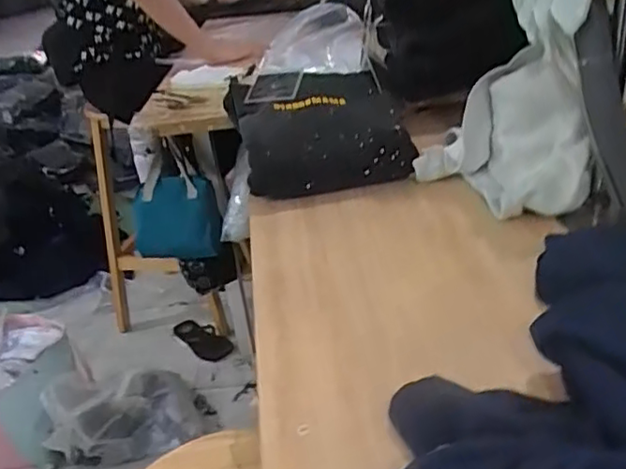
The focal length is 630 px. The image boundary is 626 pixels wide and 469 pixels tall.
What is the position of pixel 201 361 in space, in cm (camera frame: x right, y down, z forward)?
(-33.1, 37.5, 185.9)

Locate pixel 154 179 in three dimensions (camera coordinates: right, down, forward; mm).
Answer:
(-350, -121, 1385)

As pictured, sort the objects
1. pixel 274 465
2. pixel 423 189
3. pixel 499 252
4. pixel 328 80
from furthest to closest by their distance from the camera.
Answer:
pixel 328 80 → pixel 423 189 → pixel 499 252 → pixel 274 465

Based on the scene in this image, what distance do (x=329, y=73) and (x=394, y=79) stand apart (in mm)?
133

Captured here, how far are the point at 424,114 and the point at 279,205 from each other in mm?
432

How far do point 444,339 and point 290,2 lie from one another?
1.409 metres

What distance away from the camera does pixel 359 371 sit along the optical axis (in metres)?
0.695

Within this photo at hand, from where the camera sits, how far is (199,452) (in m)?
0.746

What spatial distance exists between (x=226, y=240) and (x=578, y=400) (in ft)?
3.076

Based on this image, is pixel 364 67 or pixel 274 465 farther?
pixel 364 67

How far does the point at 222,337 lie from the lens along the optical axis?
187.7 centimetres

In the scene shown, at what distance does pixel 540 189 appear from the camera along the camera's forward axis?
0.788 meters

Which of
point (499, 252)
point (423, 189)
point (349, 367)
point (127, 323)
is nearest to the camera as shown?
point (349, 367)

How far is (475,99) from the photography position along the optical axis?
2.848 feet

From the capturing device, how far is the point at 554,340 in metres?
0.547

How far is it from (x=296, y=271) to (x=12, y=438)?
1.121 meters

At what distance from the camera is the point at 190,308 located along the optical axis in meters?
2.020

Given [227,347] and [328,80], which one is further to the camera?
[227,347]

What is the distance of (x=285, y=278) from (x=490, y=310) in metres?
0.242

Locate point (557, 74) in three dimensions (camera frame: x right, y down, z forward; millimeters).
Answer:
(307, -201, 791)

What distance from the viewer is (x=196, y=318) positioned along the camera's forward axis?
1983 mm

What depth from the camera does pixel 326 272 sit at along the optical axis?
745 mm
